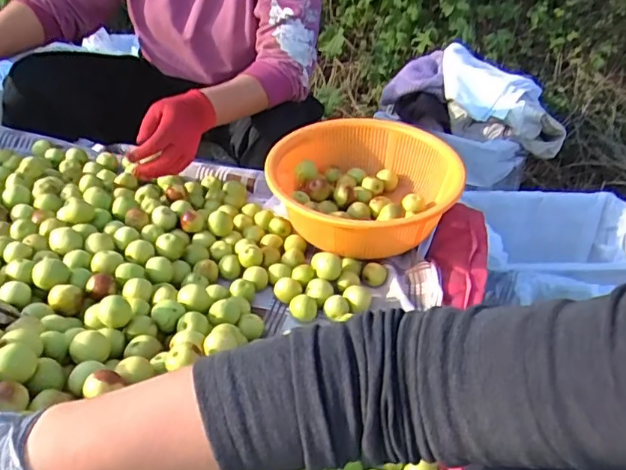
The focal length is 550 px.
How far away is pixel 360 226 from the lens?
25.61 inches

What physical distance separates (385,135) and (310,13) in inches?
10.21

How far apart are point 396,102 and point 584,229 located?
2.098 feet

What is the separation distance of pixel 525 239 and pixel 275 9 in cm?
69.6

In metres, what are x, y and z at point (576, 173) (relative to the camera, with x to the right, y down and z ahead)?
(0.922, -0.216, 1.892)

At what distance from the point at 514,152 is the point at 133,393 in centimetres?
141.5

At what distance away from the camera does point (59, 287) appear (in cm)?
59.4

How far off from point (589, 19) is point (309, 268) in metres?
1.814

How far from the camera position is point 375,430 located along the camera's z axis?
0.945 feet

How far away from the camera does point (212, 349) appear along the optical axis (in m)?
0.521

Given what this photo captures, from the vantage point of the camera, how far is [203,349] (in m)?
0.519

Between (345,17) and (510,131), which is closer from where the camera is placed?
(510,131)

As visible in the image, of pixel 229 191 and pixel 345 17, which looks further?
pixel 345 17

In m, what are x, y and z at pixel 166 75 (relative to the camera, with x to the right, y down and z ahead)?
(-0.282, -0.308, 1.093)

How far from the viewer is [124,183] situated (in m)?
0.849

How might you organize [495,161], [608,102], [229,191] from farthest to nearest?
[608,102] → [495,161] → [229,191]

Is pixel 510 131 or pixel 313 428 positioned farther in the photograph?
pixel 510 131

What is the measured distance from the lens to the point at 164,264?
2.164ft

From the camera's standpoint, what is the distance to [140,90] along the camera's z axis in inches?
44.77

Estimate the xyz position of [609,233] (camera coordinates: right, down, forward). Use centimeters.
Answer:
(67.7, -0.3, 122.3)

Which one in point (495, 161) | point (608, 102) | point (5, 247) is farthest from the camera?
point (608, 102)

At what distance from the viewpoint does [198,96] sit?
0.800 metres

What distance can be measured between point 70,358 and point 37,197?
1.014 feet
